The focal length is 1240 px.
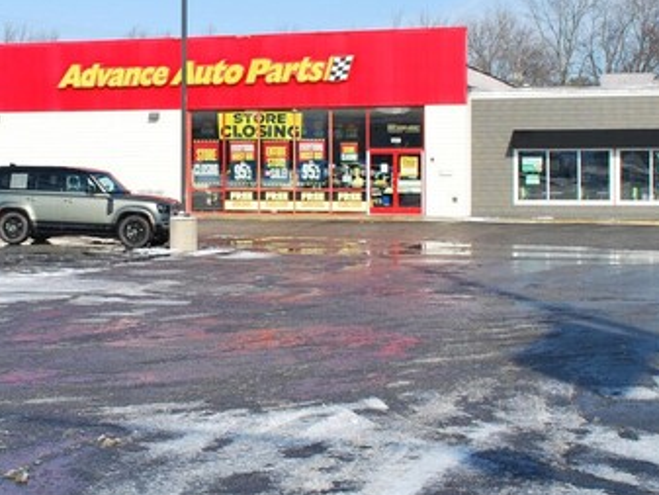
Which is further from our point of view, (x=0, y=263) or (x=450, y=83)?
(x=450, y=83)

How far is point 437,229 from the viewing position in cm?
3520

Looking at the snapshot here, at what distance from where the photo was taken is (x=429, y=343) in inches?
507

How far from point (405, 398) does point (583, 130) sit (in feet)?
107

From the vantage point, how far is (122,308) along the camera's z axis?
15.5 metres

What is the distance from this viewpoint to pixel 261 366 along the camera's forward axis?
1107cm

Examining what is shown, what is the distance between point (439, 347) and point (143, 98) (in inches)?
1278

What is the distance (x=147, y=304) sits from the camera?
16.0m

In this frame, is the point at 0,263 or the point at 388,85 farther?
the point at 388,85

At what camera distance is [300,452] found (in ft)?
25.5

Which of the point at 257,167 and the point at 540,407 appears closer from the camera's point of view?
the point at 540,407

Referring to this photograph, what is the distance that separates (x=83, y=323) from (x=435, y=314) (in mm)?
4316

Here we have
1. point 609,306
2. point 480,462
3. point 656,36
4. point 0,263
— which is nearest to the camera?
point 480,462

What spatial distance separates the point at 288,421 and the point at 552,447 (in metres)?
1.74

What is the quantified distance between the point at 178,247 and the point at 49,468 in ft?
60.6

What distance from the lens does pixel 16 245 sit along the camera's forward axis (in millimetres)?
26769

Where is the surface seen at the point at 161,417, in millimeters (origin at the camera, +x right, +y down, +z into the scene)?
(-1182, 1193, 8720)

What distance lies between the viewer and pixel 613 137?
1611 inches

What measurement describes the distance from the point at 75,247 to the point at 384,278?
9.02m

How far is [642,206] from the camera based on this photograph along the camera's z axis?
1621 inches

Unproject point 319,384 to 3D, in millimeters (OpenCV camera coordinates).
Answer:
(-96, 1103, 10254)

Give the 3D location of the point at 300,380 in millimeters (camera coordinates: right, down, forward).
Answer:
(-257, 1091, 10402)

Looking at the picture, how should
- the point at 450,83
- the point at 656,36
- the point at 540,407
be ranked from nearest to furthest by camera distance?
the point at 540,407
the point at 450,83
the point at 656,36
